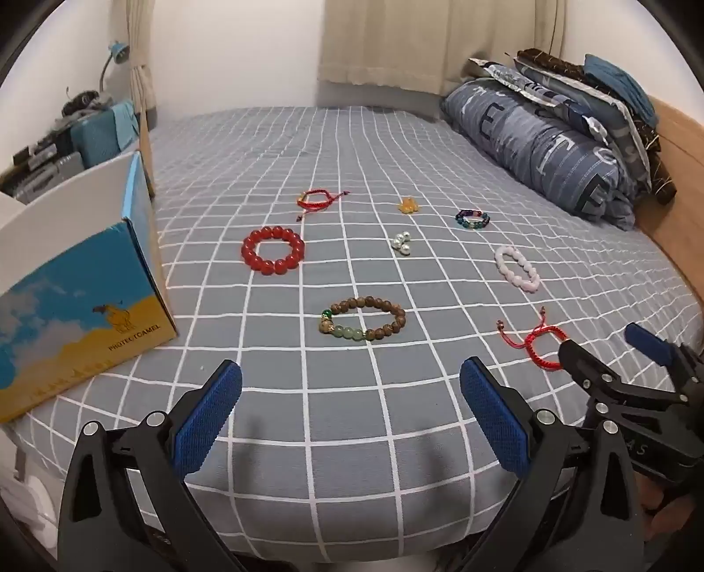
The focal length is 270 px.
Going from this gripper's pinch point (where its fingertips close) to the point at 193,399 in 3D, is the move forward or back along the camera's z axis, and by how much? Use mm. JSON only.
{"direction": "back", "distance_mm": 55}

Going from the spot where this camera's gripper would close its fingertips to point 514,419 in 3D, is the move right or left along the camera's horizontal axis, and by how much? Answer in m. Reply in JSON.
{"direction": "right", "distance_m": 0.051}

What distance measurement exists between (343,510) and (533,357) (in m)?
0.195

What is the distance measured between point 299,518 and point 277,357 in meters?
0.116

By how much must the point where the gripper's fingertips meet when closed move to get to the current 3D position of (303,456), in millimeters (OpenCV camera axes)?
(-27, 65, 6)

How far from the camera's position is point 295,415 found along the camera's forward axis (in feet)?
0.511

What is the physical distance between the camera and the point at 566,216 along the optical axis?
48.6 cm

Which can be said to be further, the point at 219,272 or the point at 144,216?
the point at 219,272

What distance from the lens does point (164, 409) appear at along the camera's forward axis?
143 millimetres

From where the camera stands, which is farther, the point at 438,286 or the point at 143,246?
the point at 438,286

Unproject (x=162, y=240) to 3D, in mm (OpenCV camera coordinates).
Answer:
(-251, -65, 294)

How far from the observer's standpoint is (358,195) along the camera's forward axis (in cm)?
42.4

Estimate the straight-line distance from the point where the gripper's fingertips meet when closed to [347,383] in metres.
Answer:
0.055

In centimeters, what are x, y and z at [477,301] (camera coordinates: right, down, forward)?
(12.9, 1.3, 25.4)

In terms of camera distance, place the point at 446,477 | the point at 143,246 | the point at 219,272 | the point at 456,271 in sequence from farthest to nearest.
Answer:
the point at 456,271 > the point at 219,272 > the point at 143,246 > the point at 446,477

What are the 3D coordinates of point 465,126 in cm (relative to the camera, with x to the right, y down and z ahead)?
(48.0, -67.7, 90.2)

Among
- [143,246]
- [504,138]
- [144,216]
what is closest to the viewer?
[143,246]

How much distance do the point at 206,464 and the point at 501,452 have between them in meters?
0.160

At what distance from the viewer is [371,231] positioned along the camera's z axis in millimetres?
330

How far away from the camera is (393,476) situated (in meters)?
0.130

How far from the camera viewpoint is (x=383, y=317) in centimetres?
23.0

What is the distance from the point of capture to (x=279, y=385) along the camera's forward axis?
17.2 centimetres

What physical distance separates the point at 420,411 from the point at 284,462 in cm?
9.2

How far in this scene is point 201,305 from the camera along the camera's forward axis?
0.736ft

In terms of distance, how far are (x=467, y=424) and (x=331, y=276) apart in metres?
0.181

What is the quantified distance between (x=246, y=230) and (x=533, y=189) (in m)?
0.805

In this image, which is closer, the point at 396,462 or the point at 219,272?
the point at 396,462
